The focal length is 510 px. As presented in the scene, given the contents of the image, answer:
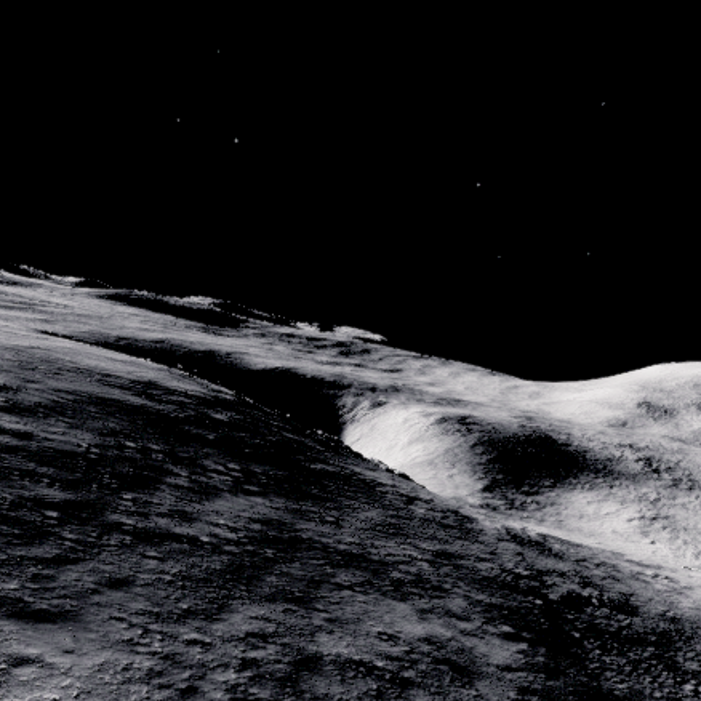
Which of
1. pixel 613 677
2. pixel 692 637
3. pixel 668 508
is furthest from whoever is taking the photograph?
pixel 668 508

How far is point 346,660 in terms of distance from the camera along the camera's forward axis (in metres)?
10.9

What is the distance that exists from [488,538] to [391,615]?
43.4 feet

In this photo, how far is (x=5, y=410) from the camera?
17.5 metres

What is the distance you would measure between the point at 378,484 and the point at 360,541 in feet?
30.6

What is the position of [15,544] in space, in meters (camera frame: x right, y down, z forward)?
(-6.64, 3.90, 10.54)

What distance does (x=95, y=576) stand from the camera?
10.5 m

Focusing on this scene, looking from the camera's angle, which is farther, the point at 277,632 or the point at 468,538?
the point at 468,538

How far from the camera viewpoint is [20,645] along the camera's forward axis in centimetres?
802

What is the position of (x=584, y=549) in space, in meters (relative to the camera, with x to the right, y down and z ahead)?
(15.20, 12.92, 32.37)

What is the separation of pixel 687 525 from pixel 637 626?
54.9m

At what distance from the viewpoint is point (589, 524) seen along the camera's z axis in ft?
205

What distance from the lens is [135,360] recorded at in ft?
113

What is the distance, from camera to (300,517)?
18155 mm

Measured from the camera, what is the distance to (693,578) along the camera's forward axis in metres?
31.7

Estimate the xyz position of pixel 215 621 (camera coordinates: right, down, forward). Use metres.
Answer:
(-2.69, 5.50, 10.50)

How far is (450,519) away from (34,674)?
846 inches

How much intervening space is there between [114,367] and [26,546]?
2016 cm

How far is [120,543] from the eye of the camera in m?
12.1

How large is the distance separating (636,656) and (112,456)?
62.7ft

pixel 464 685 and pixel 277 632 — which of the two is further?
pixel 464 685

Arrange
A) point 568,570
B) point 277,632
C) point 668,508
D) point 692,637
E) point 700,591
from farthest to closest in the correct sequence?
1. point 668,508
2. point 700,591
3. point 568,570
4. point 692,637
5. point 277,632
